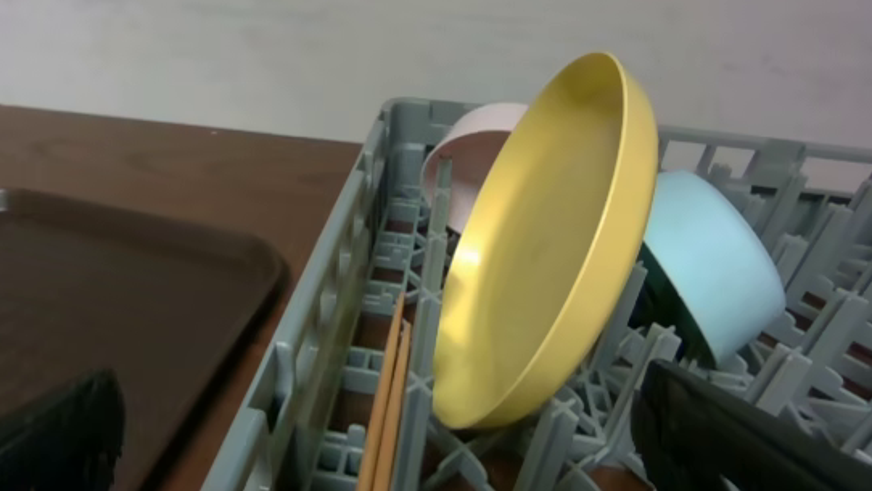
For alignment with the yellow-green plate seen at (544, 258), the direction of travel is right.
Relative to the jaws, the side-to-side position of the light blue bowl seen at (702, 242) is seventeen centimetres right.
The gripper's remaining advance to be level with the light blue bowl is seventeen centimetres.
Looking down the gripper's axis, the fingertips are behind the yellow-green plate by seventeen centimetres.
